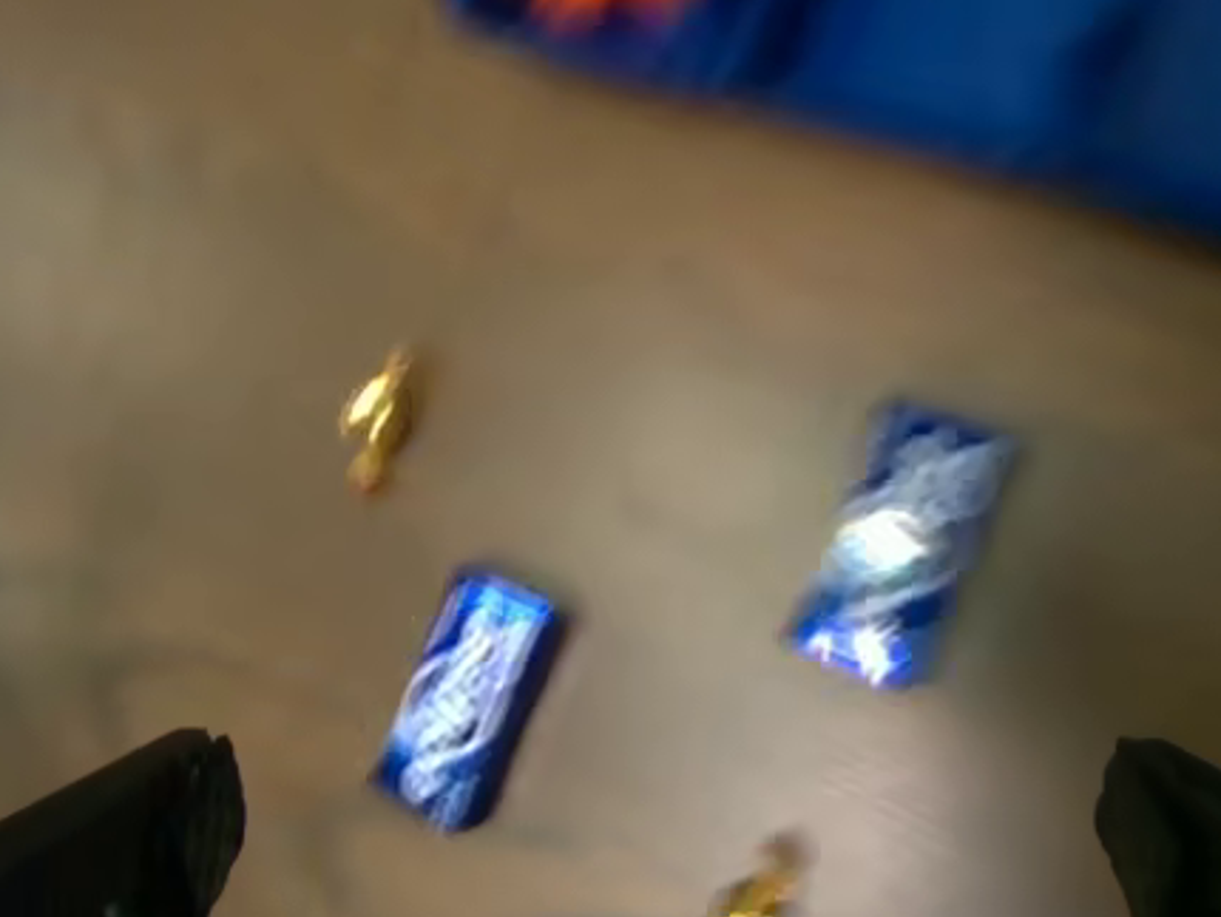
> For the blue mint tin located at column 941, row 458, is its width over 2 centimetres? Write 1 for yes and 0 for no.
1
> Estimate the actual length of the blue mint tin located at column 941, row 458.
roughly 8 centimetres
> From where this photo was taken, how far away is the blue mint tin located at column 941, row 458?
roughly 26 centimetres
